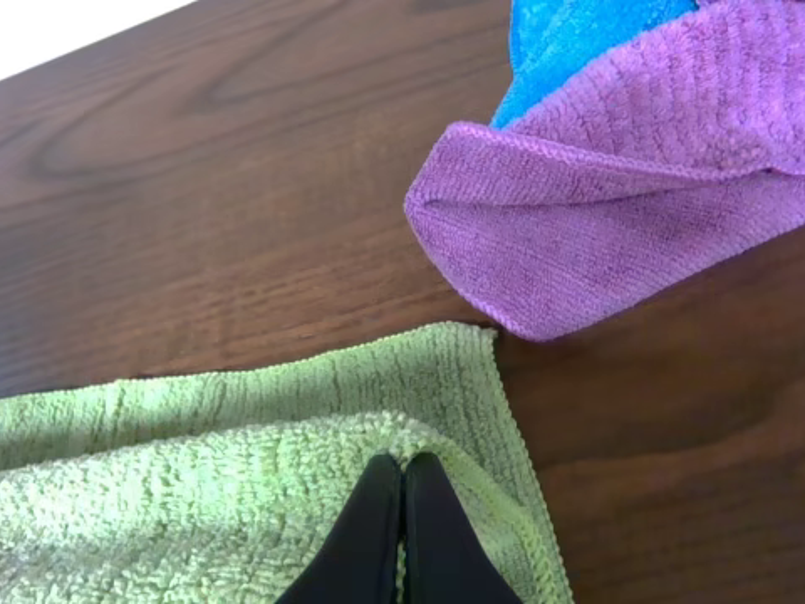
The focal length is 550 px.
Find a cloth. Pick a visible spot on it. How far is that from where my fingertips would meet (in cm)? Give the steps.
Where the fingertips would meet: pixel (399, 499), depth ≈ 9.5 cm
Cloth: pixel (753, 116), depth ≈ 15.8 cm
Ahead = object depth − fingertip depth = 15.8 − 9.5 = 6.3 cm
Right of the fingertips ≈ 10.4 cm
Down from the fingertips ≈ -8.8 cm
Distance = √(ahead² + right² + down²) = √(6.3² + 10.4² + (-8.8)²) = 15.0 cm
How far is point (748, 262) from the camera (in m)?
0.169
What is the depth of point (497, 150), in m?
0.157
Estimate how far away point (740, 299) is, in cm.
16.4
